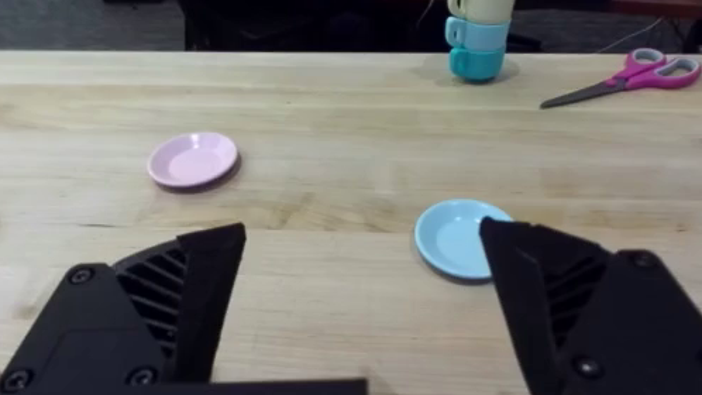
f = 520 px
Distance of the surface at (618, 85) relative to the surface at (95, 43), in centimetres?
~305.7 centimetres

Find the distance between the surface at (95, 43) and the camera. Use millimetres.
Its depth is about 2943 millimetres.

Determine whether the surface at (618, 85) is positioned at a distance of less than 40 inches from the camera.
Yes.

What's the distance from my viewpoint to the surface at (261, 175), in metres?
Its depth is about 0.462 metres.

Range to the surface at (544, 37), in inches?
Approximately 95.1 inches.

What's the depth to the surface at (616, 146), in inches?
Looks like 18.8 inches.

